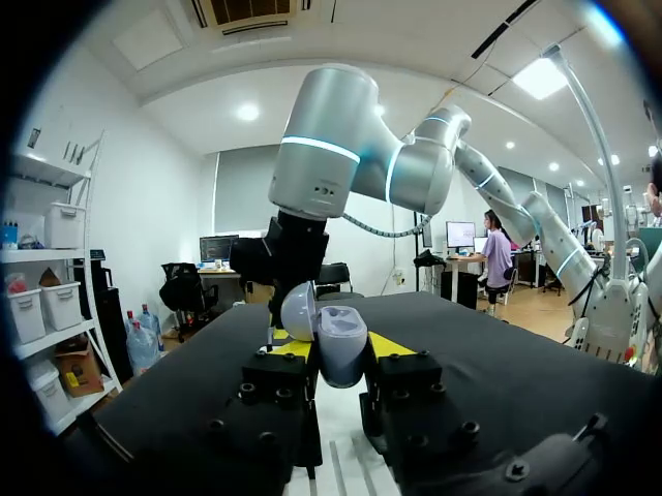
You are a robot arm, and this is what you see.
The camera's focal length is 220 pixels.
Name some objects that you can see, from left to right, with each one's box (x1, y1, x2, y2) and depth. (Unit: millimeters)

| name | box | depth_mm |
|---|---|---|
| black office chair | [159, 262, 218, 342] | 1562 |
| computer monitor | [200, 235, 239, 261] | 2366 |
| cardboard box | [245, 281, 274, 304] | 1550 |
| black office chair | [315, 262, 363, 301] | 1701 |
| computer monitor | [446, 221, 475, 248] | 2563 |
| computer monitor | [474, 237, 488, 253] | 2481 |

